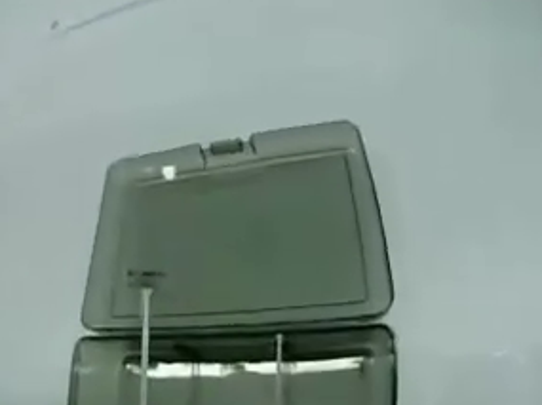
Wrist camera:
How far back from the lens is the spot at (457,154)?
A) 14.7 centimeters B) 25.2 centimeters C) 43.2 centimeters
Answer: B
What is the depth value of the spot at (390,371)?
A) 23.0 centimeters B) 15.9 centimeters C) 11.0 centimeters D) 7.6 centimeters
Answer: B
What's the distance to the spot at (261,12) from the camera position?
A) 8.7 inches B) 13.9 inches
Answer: B
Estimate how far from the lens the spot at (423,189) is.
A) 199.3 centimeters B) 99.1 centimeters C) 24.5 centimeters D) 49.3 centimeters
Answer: C
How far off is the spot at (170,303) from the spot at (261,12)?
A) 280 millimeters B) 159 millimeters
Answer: A
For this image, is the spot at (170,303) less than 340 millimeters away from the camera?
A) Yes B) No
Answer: A
